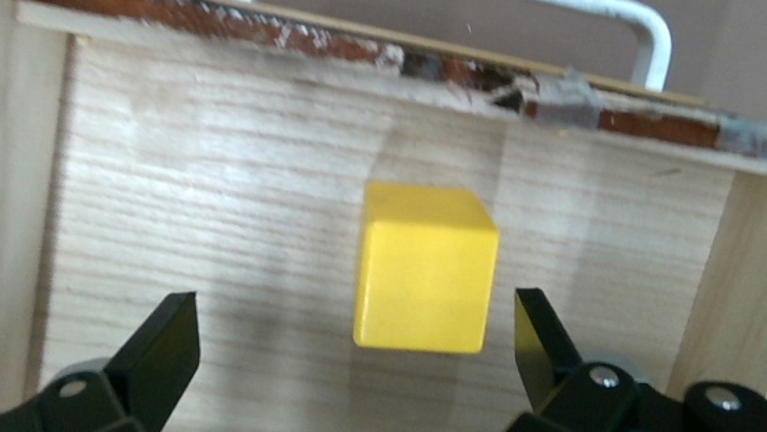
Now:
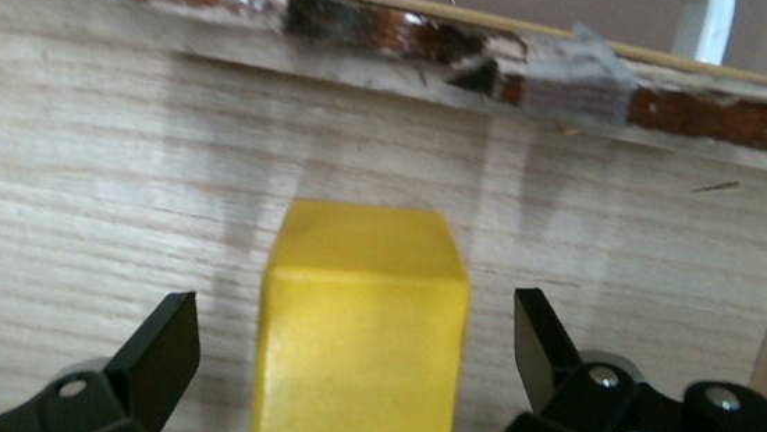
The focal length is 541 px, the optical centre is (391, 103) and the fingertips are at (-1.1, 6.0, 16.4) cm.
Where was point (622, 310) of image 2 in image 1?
[599, 261]
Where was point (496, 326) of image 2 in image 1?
[507, 273]
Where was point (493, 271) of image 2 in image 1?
[507, 232]
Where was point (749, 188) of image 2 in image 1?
[688, 174]
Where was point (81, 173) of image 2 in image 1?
[216, 162]
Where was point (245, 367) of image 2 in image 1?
[328, 302]
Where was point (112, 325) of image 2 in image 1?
[233, 272]
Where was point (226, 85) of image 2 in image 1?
[323, 100]
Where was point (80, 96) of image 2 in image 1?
[218, 107]
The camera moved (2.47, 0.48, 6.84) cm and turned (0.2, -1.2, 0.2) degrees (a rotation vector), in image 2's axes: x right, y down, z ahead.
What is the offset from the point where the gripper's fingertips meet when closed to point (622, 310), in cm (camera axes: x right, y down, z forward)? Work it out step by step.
Same point in image 1: (599, 261)
Lens distortion: small
Without the rotation = (599, 261) rotated by (-0.2, 1.2, -0.2) degrees = (613, 264)
Disparity in y = 264 - 310 = -46 px
Pixels from centre = 264 - 103 = 161 px
Depth = (focal length * move down - pixels from centre * move ahead) / disparity = (541 * 0.48 - 161 * 6.84) / (-46) = (259.68 - 1101.24) / (-46) = -841.56 / (-46) = 18.3 cm
Right of the camera = (x - centre x) * depth / focal length = (622 - 391) * 18.3 / 541 = 7.8 cm
Down from the camera = (y - centre y) * depth / focal length = (310 - 103) * 18.3 / 541 = 7.0 cm
Offset = (right, down, depth) - fingertips = (7.8, 7.0, 18.3) - (-1.1, 6.0, 16.4) = (8.9, 1.0, 1.9) cm
Between the fingers? no
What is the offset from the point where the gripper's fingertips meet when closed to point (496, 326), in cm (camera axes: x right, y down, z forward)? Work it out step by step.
Same point in image 1: (507, 273)
Lens distortion: small
Without the rotation = (507, 273) rotated by (-0.2, 1.2, -0.2) degrees = (520, 275)
Disparity in y = 275 - 326 = -51 px
Pixels from centre = 275 - 103 = 172 px
Depth = (focal length * move down - pixels from centre * move ahead) / disparity = (541 * 0.48 - 172 * 6.84) / (-51) = (259.68 - 1176.48) / (-51) = -916.8 / (-51) = 18.0 cm
Right of the camera = (x - centre x) * depth / focal length = (496 - 391) * 18.0 / 541 = 3.5 cm
Down from the camera = (y - centre y) * depth / focal length = (326 - 103) * 18.0 / 541 = 7.4 cm
Offset = (right, down, depth) - fingertips = (3.5, 7.4, 18.0) - (-1.1, 6.0, 16.4) = (4.6, 1.4, 1.6) cm
Between the fingers? maybe
